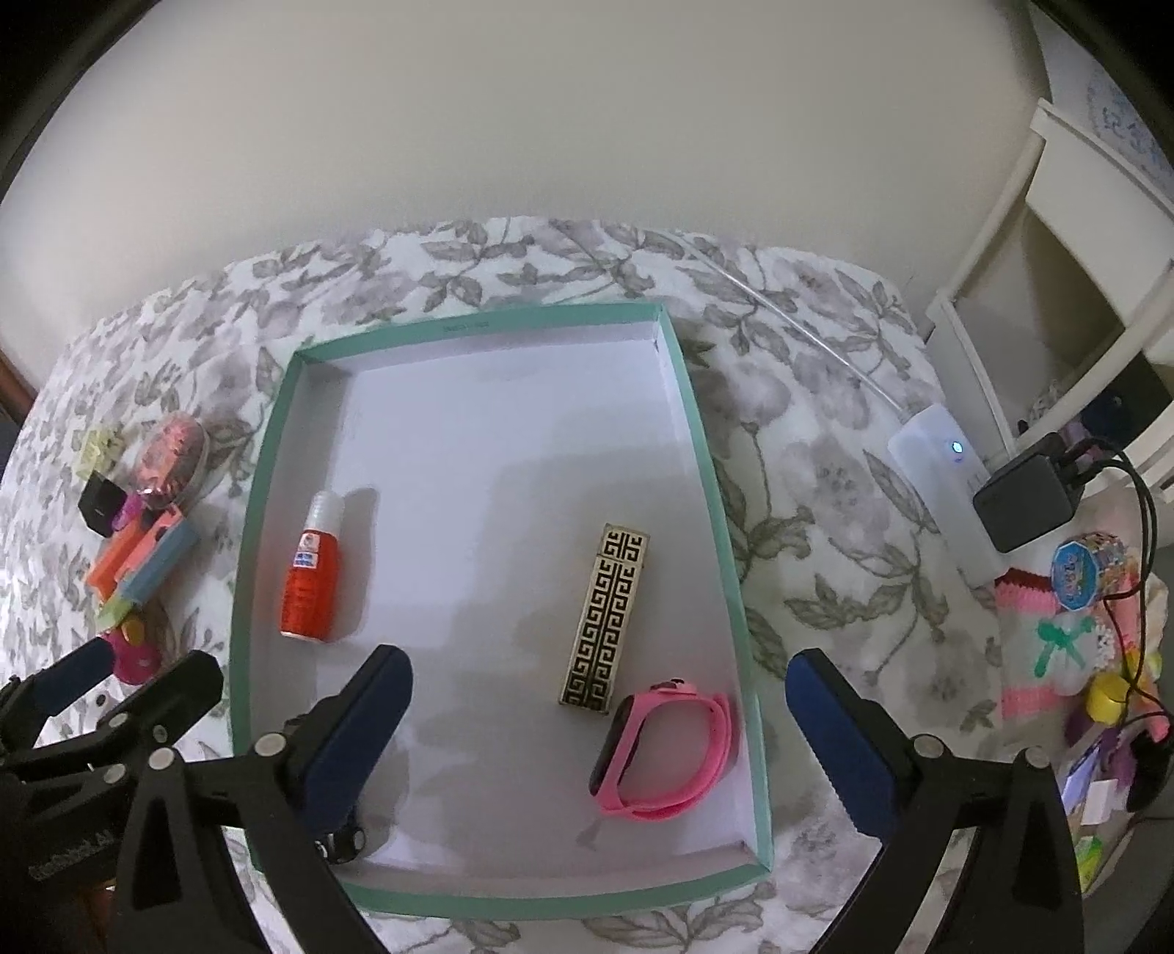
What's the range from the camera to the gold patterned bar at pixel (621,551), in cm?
Maybe 19.3 centimetres.
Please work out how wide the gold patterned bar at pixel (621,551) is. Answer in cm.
Something like 1.9 centimetres.
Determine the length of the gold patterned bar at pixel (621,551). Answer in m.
Probably 0.078 metres.
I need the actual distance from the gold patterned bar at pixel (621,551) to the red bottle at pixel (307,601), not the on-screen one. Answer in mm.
The distance is about 146 millimetres.
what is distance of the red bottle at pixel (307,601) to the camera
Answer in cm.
Depth: 17.4 centimetres.
